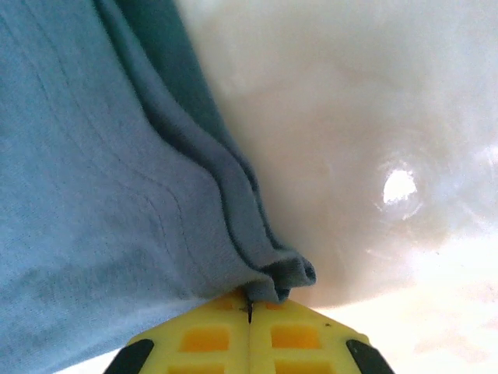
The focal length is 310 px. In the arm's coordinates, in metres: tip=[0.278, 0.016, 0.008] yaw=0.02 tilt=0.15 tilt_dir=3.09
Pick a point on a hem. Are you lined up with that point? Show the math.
Hem: pixel (280, 273)
Where the gripper would land: (251, 305)
Offset right in the image ≈ 0.008 m
Offset up in the image ≈ 0.015 m
Image right, in the arm's axes = (cos(yaw), sin(yaw)) = (cos(0.02), sin(0.02)) = (1.000, 0.020)
Image up, in the arm's axes = (-sin(yaw), cos(yaw)) = (-0.020, 1.000)
Move = offset right × image right + offset up × image up = 0.008 × (1.000, 0.020) + 0.015 × (-0.020, 1.000) = (0.008, 0.015) m
New position = tip + move = (0.278, 0.016) + (0.008, 0.015) = (0.286, 0.031) m
Length of the move = √(0.008² + 0.015²) = 0.017 m
Lined up (within 0.02 m)? 0.017 < 0.02, so yes
